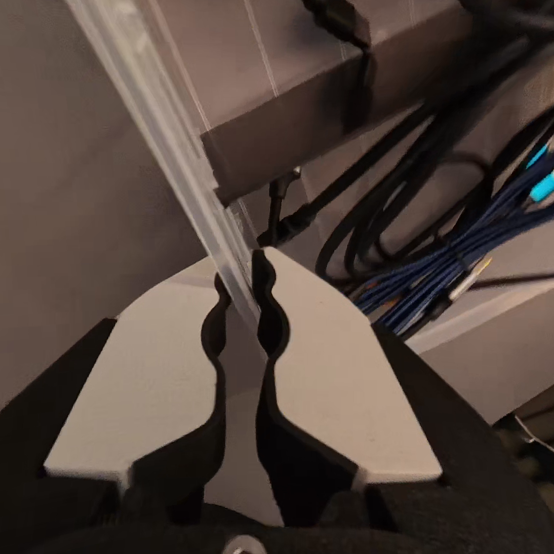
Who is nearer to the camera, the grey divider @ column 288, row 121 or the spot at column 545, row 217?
grey divider @ column 288, row 121
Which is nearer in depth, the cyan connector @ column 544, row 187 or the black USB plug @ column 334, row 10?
black USB plug
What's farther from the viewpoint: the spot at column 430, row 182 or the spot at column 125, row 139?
spot at column 430, row 182
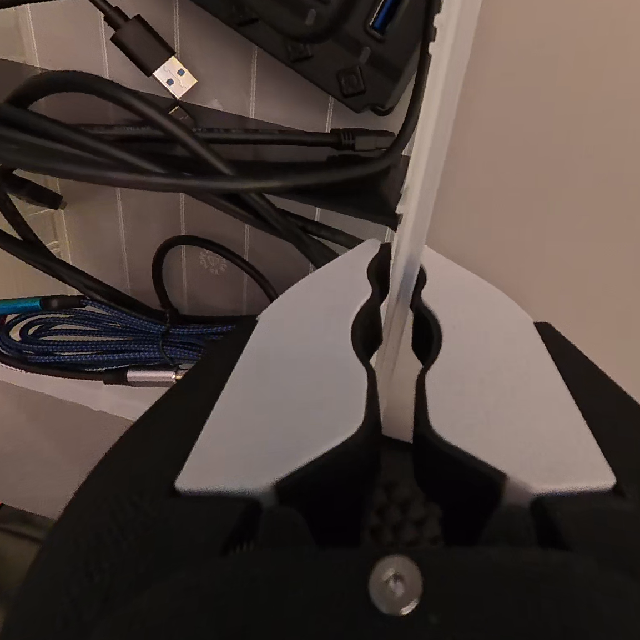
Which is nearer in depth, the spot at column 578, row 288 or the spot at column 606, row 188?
spot at column 606, row 188
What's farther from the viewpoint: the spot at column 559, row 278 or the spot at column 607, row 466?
spot at column 559, row 278
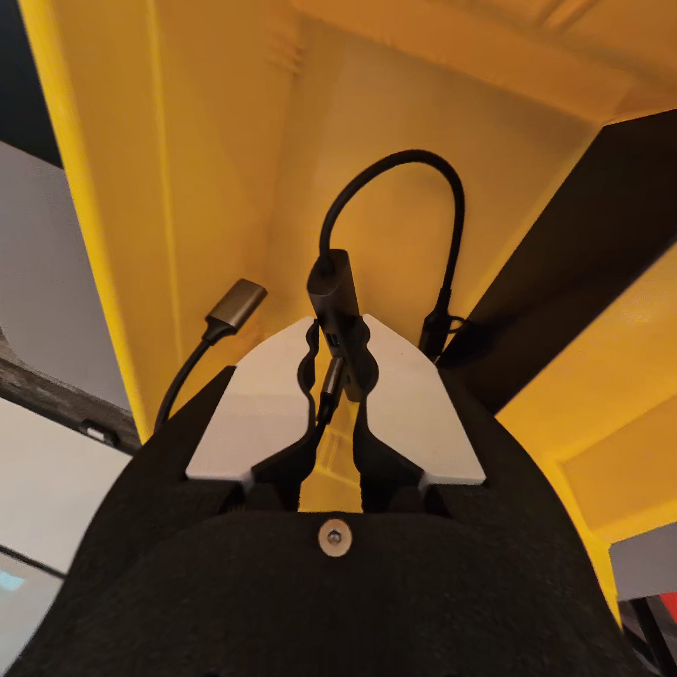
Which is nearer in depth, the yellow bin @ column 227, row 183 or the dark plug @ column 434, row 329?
yellow bin
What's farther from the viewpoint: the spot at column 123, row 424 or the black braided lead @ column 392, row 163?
spot at column 123, row 424
